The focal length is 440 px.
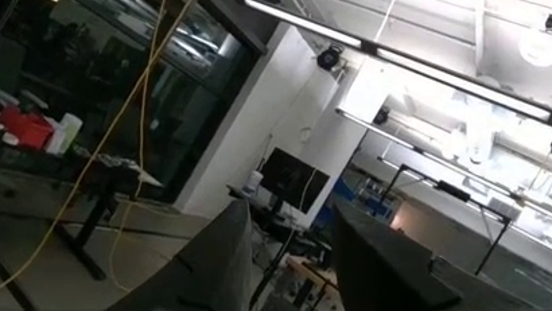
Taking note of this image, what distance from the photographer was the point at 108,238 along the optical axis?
369.5 cm

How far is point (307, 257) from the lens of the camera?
3.345m

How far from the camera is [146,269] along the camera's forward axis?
3.581 metres

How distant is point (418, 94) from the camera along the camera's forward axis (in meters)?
5.299

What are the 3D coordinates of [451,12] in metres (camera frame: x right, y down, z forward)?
(1.426, -1.163, 3.566)

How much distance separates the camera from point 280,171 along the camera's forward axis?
349.5 centimetres

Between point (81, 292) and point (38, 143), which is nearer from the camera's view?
point (38, 143)

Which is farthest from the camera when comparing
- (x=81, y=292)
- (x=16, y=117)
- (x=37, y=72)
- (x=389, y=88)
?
(x=389, y=88)

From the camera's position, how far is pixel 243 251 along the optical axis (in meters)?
0.082

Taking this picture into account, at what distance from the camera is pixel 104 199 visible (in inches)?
120.77

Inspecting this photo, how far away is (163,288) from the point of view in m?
0.063

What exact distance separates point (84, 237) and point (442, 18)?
3.396 m

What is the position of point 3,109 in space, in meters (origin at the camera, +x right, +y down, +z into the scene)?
(-1.448, -0.243, 2.225)

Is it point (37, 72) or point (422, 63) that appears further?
point (37, 72)

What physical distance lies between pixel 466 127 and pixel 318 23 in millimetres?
2794

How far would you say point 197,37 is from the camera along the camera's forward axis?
4696 mm

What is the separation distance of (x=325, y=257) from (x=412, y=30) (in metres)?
2.350

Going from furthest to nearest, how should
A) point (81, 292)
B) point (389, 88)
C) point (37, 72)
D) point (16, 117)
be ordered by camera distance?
point (389, 88), point (37, 72), point (81, 292), point (16, 117)

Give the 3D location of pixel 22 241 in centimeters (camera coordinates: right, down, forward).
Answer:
(-171.6, 58.3, 286.5)

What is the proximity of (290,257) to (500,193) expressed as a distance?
9.818 ft

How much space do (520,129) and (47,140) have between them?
4407 millimetres

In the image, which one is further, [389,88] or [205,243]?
[389,88]

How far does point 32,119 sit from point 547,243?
4962mm
